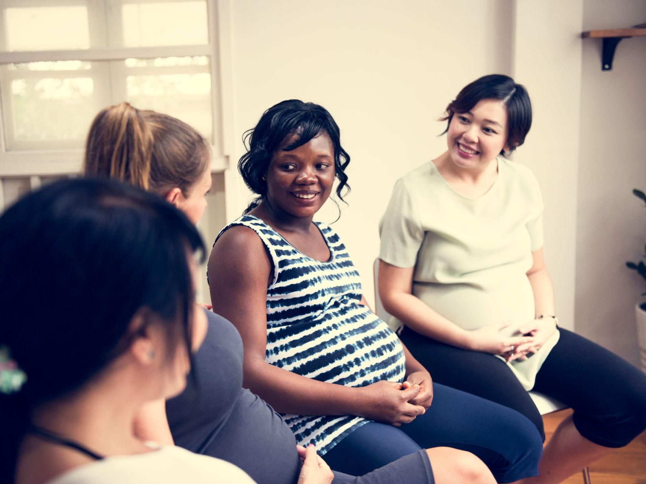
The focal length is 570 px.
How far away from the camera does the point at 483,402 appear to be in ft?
4.50

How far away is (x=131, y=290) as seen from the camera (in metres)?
0.54

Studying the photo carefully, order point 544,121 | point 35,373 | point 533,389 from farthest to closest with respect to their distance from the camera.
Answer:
point 544,121
point 533,389
point 35,373

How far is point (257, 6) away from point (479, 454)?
208 cm

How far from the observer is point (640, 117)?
2601mm

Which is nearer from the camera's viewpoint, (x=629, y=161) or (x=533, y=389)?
(x=533, y=389)

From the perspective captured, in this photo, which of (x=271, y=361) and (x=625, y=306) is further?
(x=625, y=306)

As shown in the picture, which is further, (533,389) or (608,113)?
(608,113)

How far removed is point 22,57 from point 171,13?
2.37 ft

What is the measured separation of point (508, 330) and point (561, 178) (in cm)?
119

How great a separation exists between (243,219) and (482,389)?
763 mm

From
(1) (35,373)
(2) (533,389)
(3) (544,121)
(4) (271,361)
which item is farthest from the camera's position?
(3) (544,121)

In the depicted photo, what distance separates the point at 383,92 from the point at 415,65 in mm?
187

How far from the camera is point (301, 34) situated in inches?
100

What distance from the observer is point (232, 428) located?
3.16 ft

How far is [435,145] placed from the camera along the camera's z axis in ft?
8.70

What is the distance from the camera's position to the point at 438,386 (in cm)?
143

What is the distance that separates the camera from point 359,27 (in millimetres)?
2554

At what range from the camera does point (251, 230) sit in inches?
47.8

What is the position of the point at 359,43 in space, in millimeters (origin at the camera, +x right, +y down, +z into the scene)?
(167, -899, 2564)

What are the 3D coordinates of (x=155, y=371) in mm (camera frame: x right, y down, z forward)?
(-177, 136, 595)

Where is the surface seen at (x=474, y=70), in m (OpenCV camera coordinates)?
(0.69, -0.78, 2.58)

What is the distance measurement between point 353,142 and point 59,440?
2221mm
